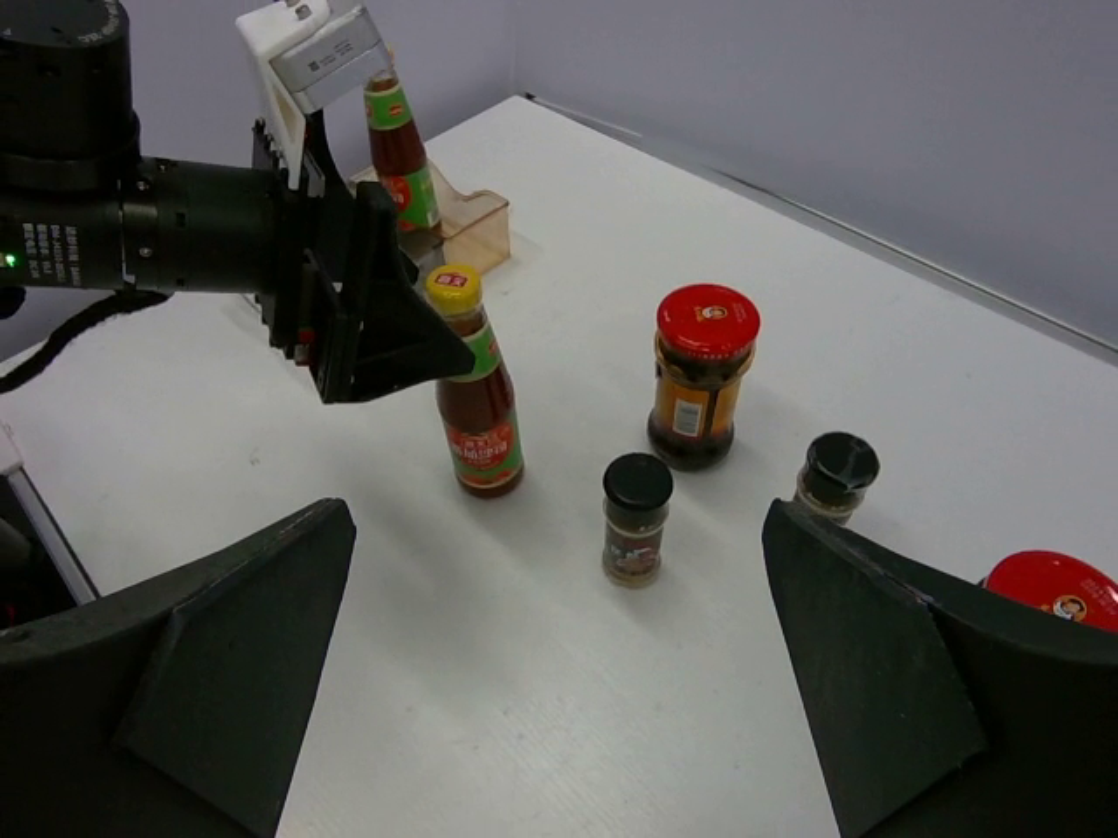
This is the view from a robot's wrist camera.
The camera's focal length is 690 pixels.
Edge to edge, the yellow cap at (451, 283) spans three centimetres.
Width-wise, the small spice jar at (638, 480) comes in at three centimetres.
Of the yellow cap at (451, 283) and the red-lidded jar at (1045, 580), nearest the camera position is the red-lidded jar.
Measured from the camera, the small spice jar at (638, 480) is forty centimetres away.
